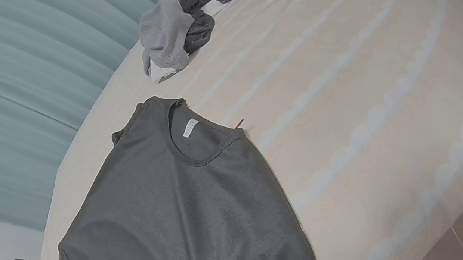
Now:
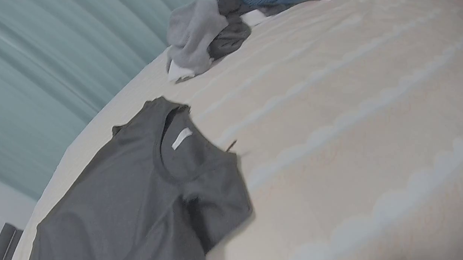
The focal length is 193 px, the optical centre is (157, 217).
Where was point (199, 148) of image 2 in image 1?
[210, 131]
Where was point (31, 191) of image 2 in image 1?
[31, 222]
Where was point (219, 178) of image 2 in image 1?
[238, 149]
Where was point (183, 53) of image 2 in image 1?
[164, 54]
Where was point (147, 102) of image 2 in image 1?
[138, 105]
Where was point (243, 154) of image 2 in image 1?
[249, 128]
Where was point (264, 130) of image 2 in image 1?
[259, 106]
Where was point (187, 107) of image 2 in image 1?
[183, 101]
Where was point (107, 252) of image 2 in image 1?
[156, 237]
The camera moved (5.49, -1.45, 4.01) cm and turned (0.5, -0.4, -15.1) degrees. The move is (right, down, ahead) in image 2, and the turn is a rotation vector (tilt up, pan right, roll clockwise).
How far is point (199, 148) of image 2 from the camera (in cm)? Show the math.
Same point in image 1: (210, 131)
Lens distortion: too large to triangulate
Estimated depth: about 20.7 cm
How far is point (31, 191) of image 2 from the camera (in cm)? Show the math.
Same point in image 1: (31, 222)
Lens distortion: too large to triangulate
Estimated depth: about 235.2 cm
